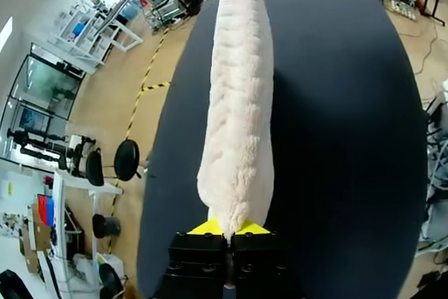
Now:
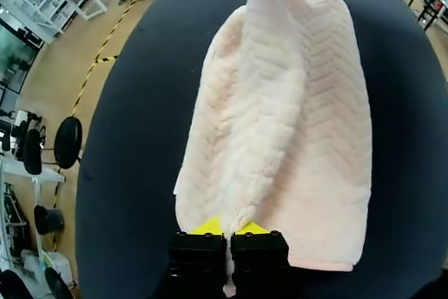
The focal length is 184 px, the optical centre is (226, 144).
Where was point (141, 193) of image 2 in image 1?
[183, 180]
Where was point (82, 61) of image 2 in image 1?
[128, 89]
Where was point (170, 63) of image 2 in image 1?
[193, 111]
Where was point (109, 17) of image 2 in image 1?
[146, 48]
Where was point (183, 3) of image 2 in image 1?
[197, 65]
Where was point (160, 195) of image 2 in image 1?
[191, 179]
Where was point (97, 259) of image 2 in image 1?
[155, 221]
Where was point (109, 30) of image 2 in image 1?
[149, 60]
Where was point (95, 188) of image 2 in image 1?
[158, 180]
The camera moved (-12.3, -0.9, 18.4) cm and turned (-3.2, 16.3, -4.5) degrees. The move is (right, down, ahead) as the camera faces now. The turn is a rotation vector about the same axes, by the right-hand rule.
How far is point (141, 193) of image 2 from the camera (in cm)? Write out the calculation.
Same point in image 1: (183, 180)
Lens distortion: too large to triangulate
Estimated depth ≈ 19.5 cm
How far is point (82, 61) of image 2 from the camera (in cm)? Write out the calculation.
Same point in image 1: (128, 89)
Lens distortion: too large to triangulate
Estimated depth ≈ 137.2 cm
